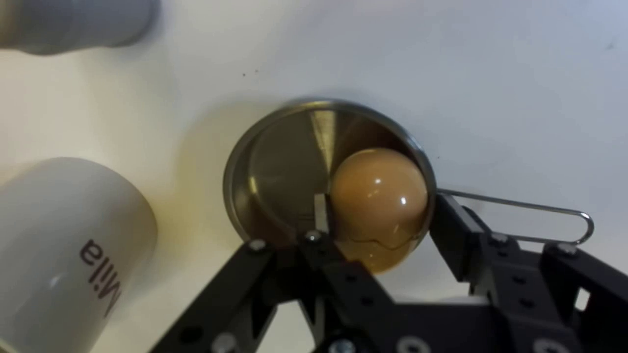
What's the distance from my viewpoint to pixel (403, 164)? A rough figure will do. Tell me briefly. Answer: 6 inches from the camera.
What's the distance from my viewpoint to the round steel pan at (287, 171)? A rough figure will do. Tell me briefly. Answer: 7 inches from the camera.
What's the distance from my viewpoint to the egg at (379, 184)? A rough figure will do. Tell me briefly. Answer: 6 inches from the camera.
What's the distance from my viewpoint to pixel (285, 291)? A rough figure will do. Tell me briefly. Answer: 5 inches from the camera.
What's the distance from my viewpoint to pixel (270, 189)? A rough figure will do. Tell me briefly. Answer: 7 inches from the camera.
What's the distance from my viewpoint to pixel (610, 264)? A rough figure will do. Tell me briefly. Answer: 8 inches from the camera.
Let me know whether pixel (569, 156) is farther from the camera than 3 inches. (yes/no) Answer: yes
